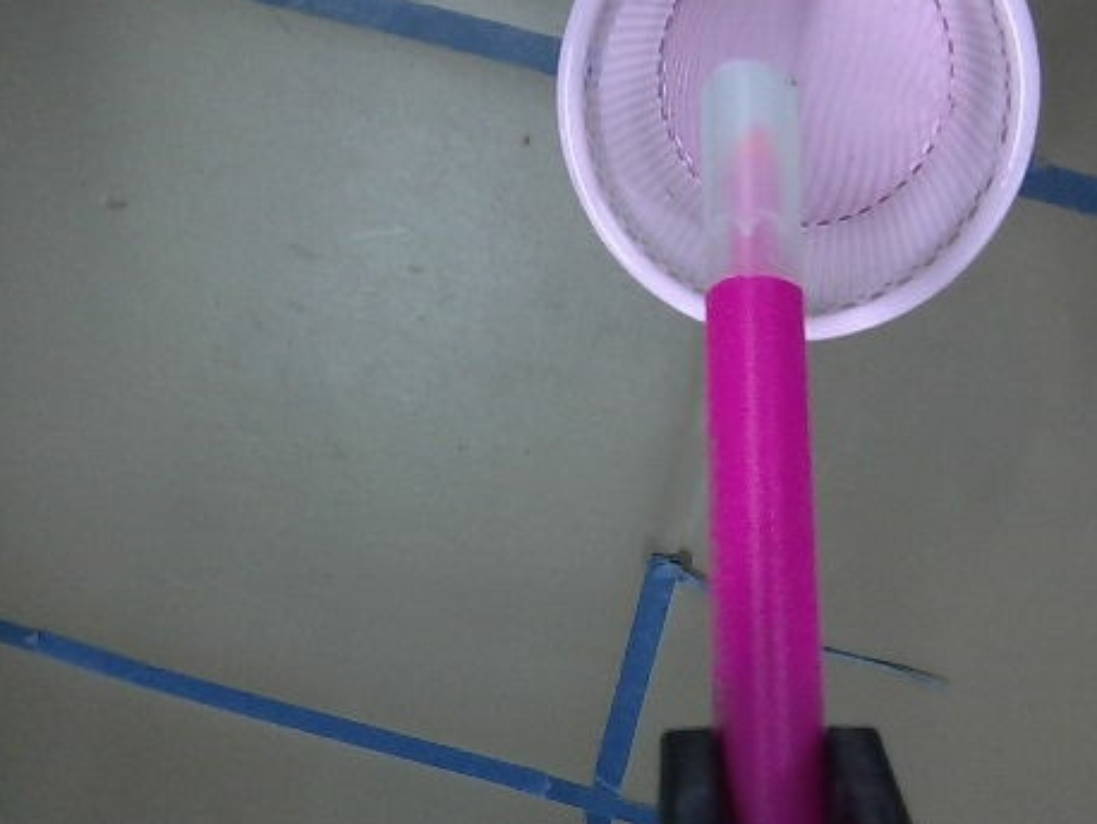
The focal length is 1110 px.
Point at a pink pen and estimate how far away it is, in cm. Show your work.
Location: (755, 303)
Edge pixels: (712, 518), (812, 513)
Apparent span = √((812 − 712)² + (518 − 513)²) = 100 px
Actual span ≈ 1.4 cm
Distance from the camera = focal length × actual span ÷ apparent span = 1110 × 1.4 ÷ 100 = 15.5 cm
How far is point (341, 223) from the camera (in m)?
0.33
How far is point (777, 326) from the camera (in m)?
0.17
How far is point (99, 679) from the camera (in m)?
0.40
